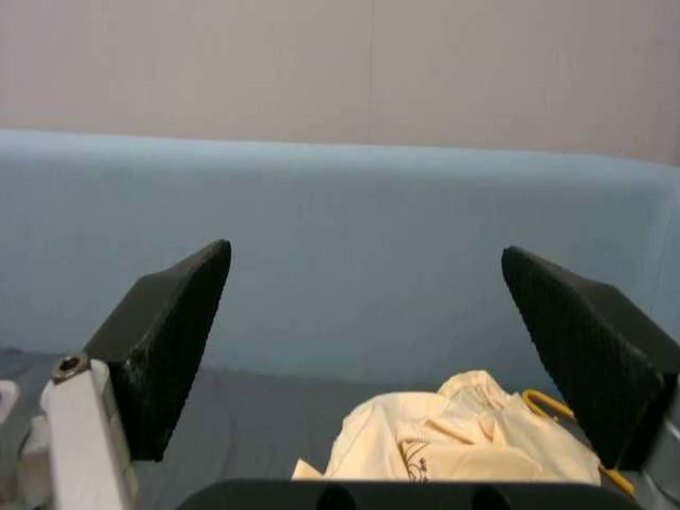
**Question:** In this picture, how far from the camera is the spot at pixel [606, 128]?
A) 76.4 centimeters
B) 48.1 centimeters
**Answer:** A) 76.4 centimeters

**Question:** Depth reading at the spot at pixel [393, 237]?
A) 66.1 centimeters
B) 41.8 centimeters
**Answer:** A) 66.1 centimeters

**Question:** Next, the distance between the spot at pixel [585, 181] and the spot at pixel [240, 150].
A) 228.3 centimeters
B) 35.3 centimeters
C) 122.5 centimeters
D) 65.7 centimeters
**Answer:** D) 65.7 centimeters

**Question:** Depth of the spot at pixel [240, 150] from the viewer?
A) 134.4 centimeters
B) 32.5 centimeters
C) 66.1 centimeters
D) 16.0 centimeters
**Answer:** C) 66.1 centimeters

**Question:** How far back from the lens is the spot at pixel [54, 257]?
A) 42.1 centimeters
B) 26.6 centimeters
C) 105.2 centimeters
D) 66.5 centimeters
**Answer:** D) 66.5 centimeters

